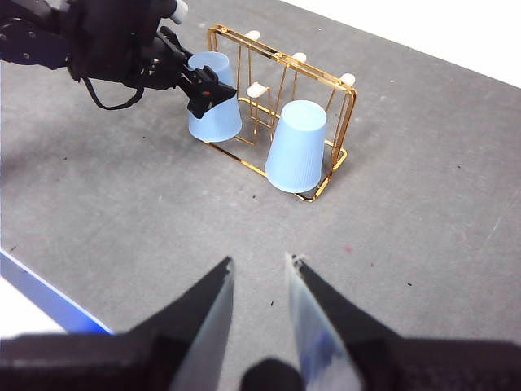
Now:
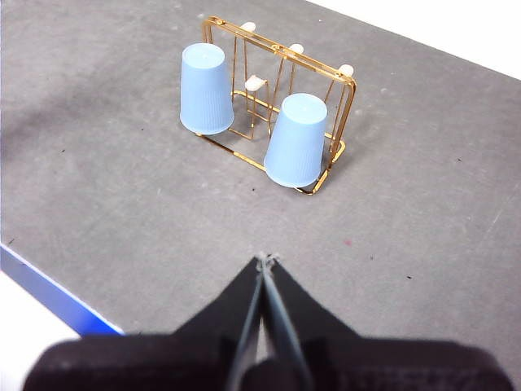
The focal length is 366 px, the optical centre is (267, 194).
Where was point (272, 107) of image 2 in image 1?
[275, 113]
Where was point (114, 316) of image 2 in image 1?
[114, 323]
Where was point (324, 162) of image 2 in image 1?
[325, 169]
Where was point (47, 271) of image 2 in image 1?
[48, 278]
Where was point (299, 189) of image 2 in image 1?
[300, 195]
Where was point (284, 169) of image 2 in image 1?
[284, 176]
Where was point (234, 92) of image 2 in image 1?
[239, 99]
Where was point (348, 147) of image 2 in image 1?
[349, 155]
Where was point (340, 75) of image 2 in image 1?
[341, 83]
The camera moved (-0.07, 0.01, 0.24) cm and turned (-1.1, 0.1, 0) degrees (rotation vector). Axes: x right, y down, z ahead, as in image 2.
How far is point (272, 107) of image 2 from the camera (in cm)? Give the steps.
Match in image 1: (275, 113)
Lens distortion: small
With the camera's turn undone = (275, 113) rotated by (1.1, -0.1, 0) degrees = (274, 106)
Disparity in x = 274 - 272 = 2 px, too small to triangulate
Depth: about 63.6 cm
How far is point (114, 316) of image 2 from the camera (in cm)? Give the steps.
Match in image 1: (114, 323)
Lens distortion: small
With the camera's turn undone = (114, 323) rotated by (1.1, -0.1, 0) degrees = (114, 315)
Disparity in y = 315 - 316 = -1 px, too small to triangulate
Depth: about 43.6 cm
